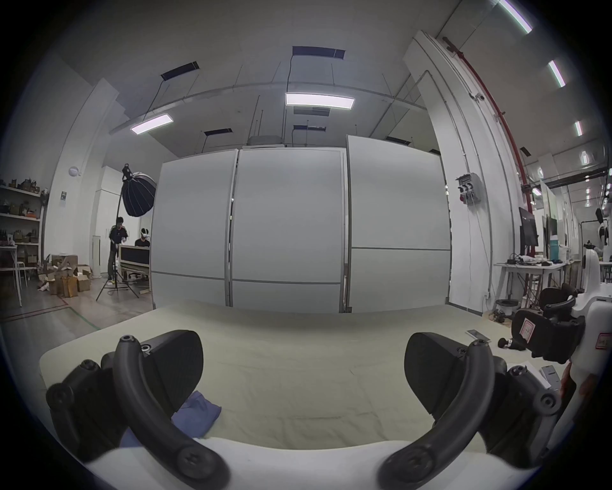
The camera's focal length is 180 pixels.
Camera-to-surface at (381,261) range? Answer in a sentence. Relative to the camera, the surface at (381,261) sits at a depth of 1.51 m.
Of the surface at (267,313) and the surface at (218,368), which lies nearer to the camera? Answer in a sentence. Between the surface at (267,313) and the surface at (218,368), the one more in the foreground is the surface at (218,368).
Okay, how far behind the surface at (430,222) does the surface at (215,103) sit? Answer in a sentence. The depth of the surface at (215,103) exceeds that of the surface at (430,222) by 2.56 m.
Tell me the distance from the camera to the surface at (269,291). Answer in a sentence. Seen from the camera, the surface at (269,291) lies at a depth of 1.49 m.
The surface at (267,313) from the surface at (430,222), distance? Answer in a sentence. distance from the surface at (267,313) to the surface at (430,222) is roughly 1.70 m
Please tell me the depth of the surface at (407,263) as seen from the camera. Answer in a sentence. The range from the camera to the surface at (407,263) is 1.52 m.
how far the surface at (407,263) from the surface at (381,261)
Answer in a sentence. A string stretched from the surface at (407,263) to the surface at (381,261) would measure 0.28 m.
